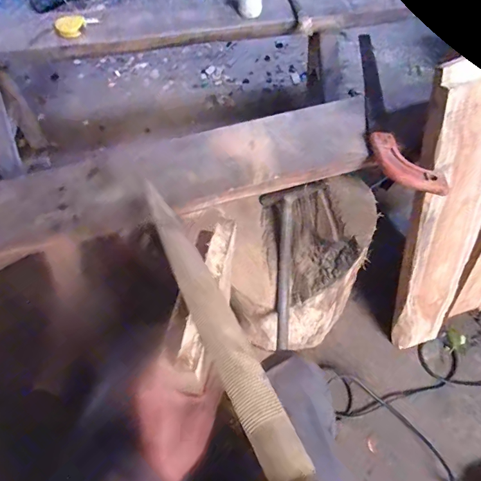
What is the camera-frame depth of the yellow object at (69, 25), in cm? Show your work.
Opposite edges: (53, 23), (85, 23)
True size parallel to the image plane ≈ 7.1 cm
Size in the image = 85 - 53 = 32 px
Focal length ≈ 370 px
Distance from the camera = focal length · true size / size in the image = 370 · 7.1 / 32 = 82.1 cm
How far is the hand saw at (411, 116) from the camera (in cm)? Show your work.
Opposite edges: (367, 34), (406, 187)
True size parallel to the image plane ≈ 28.0 cm
Size in the image = √((406 - 367)² + (187 - 34)²) = 158 px
Distance from the camera = focal length · true size / size in the image = 370 · 28.0 / 158 = 65.6 cm
